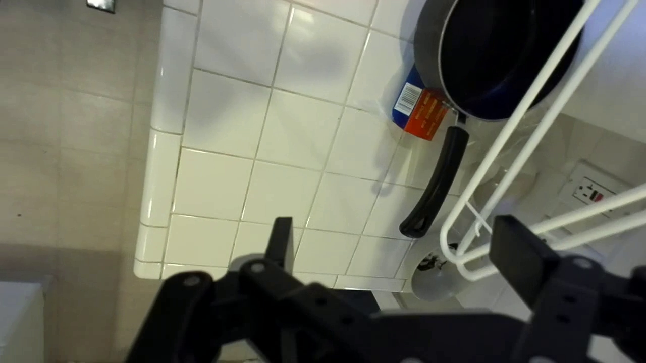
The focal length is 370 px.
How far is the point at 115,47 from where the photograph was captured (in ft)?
3.903

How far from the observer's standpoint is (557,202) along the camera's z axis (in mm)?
606

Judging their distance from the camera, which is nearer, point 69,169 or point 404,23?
point 404,23

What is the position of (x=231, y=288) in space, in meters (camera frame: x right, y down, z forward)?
(-0.029, 0.032, 0.114)

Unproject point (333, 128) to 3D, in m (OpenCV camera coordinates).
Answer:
(0.012, -0.087, 0.573)

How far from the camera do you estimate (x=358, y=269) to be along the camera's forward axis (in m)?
0.726

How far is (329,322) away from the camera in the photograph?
0.084m

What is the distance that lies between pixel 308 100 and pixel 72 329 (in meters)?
1.734

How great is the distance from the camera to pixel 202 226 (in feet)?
1.957

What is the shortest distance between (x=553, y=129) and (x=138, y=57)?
1.209 m

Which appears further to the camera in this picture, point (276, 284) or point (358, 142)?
point (358, 142)

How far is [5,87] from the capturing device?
3.809ft

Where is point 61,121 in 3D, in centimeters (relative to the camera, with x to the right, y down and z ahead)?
(-89.3, -21.3, 125.1)

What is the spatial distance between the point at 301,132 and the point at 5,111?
1185 millimetres

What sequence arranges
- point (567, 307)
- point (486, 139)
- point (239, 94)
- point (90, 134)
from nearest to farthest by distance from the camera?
point (567, 307)
point (239, 94)
point (486, 139)
point (90, 134)

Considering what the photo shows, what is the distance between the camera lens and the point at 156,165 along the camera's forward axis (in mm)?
530

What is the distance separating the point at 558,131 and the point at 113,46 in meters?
1.260

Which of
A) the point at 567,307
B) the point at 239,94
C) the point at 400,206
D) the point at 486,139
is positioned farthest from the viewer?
the point at 400,206

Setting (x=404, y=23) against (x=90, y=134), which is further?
(x=90, y=134)

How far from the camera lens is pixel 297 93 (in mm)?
532

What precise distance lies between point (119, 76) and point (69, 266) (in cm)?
82.9

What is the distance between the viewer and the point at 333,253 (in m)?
0.690

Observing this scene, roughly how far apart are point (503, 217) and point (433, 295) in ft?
2.080
